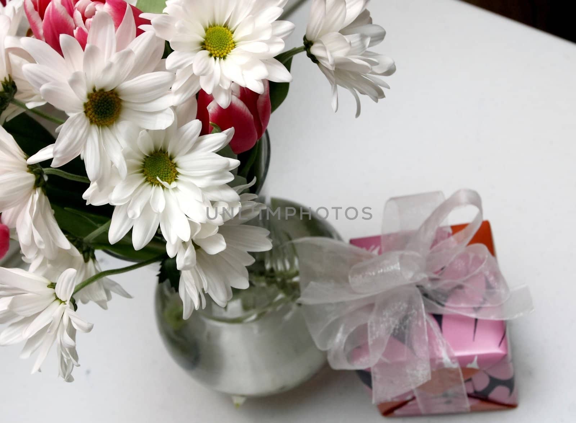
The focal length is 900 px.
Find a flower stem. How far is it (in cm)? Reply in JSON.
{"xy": [116, 272], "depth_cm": 43.2}
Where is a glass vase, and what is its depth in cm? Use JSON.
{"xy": [252, 316], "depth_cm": 56.1}
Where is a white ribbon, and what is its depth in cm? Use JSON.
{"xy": [404, 298], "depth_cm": 56.7}
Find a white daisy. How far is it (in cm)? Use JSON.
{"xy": [100, 93], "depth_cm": 38.3}
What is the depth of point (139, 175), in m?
0.397
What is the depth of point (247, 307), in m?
0.559
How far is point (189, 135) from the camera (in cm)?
39.1
